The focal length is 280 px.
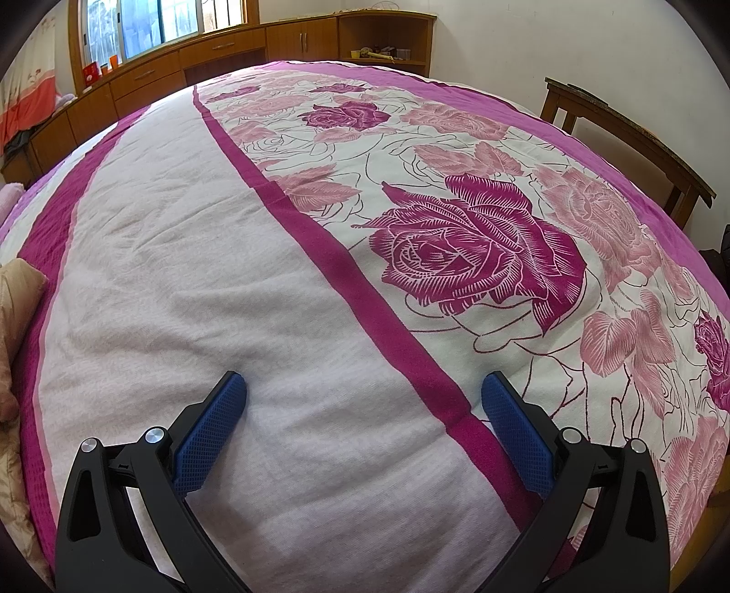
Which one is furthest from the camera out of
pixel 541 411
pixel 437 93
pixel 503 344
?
pixel 437 93

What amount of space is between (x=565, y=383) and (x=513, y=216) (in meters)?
0.100

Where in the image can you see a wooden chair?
(630, 137)

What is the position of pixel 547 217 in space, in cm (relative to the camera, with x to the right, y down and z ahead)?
(11.6, -5.1, 14.4)

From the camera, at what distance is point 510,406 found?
7.8 centimetres

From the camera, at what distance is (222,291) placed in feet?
0.390

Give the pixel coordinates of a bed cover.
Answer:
[228,274]

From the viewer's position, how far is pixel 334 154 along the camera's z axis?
7.65 inches

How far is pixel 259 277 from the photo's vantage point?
0.123m

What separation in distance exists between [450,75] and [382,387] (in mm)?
1831

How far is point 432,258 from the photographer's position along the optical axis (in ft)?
0.414

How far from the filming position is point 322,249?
13.2 centimetres

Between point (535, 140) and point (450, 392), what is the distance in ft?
0.923

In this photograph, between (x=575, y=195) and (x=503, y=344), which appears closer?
(x=503, y=344)

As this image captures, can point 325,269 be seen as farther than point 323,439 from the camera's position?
Yes

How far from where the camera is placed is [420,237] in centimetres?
13.5

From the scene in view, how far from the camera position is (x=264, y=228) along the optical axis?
0.143m

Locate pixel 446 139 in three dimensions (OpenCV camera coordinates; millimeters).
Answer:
(73, -138, 210)

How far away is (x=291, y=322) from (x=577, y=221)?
18.4 cm
